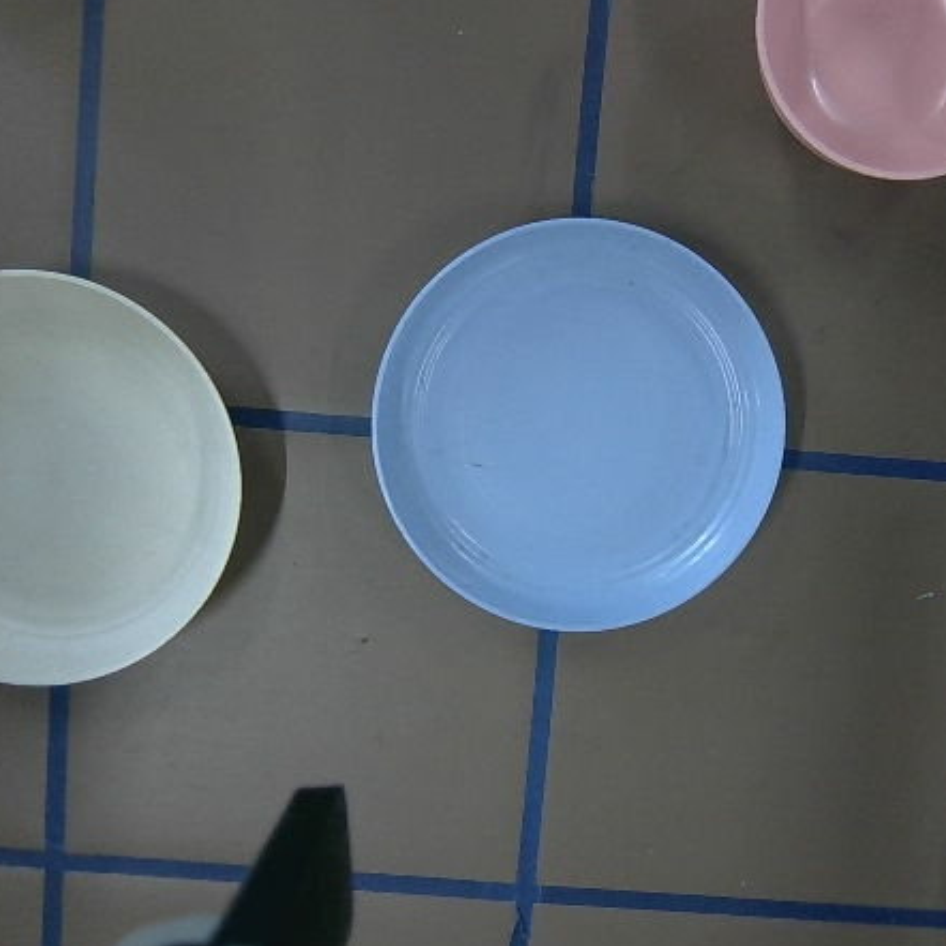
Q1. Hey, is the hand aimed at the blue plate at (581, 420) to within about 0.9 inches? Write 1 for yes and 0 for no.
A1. 0

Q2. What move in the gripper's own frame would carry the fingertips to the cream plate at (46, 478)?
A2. 11 inches left / 0 inches up / 13 inches forward.

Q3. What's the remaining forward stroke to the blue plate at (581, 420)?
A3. 14 inches.

